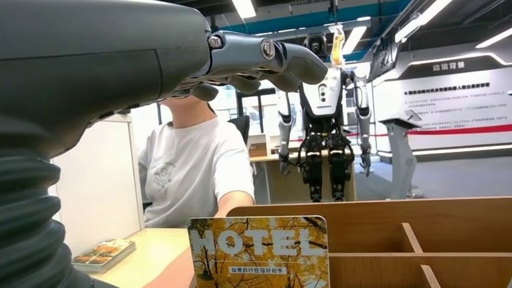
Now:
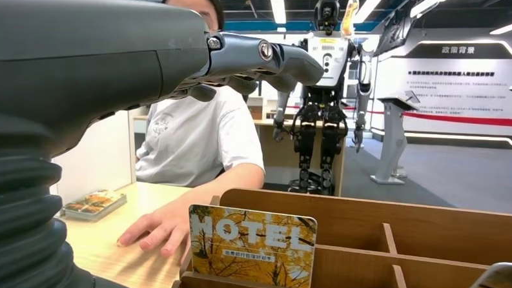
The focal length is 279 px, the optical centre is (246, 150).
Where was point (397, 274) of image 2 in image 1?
[427, 274]
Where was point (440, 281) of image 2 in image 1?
[478, 278]
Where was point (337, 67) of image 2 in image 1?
[333, 95]
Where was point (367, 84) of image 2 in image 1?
[366, 108]
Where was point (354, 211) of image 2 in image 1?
[368, 215]
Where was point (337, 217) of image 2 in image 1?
[351, 224]
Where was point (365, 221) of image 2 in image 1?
[382, 225]
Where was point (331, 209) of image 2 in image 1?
[343, 215]
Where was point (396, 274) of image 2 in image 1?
[426, 274]
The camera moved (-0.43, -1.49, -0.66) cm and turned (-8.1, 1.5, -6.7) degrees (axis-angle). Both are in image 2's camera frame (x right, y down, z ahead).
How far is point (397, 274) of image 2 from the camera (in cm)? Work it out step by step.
In image 1: (427, 274)
Lens distortion: small
Corrected for the turn = (427, 274) rotated by (8.1, -1.5, 6.7) degrees = (395, 246)
Shift in y = 246 - 274 = -28 px
Pixels from centre = 246 - 150 = 96 px
Depth = (focal length × move down - pixels from centre × move ahead) / shift = (279 × (-1.49) - 96 × (-0.66)) / (-28) = (-415.71 - (-63.36)) / (-28) = -352.35 / (-28) = 12.6 cm
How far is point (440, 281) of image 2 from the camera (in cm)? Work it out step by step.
In image 1: (478, 278)
Lens distortion: small
Corrected for the turn = (478, 278) rotated by (8.1, -1.5, 6.7) degrees = (440, 254)
Shift in y = 254 - 281 = -27 px
Pixels from centre = 254 - 150 = 104 px
Depth = (focal length × move down - pixels from centre × move ahead) / shift = (279 × (-1.49) - 104 × (-0.66)) / (-27) = (-415.71 - (-68.64)) / (-27) = -347.07 / (-27) = 12.9 cm
